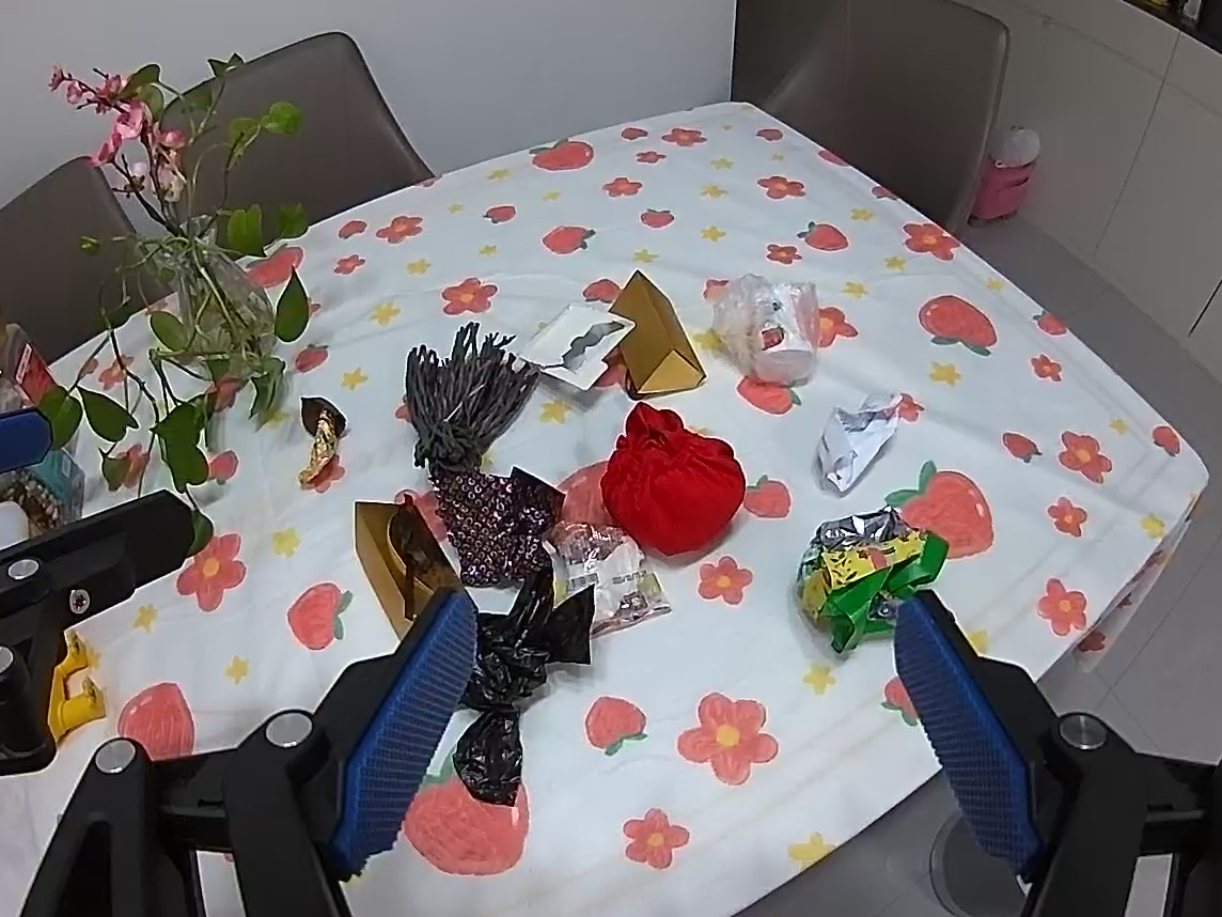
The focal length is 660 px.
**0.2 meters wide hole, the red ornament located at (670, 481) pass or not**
yep

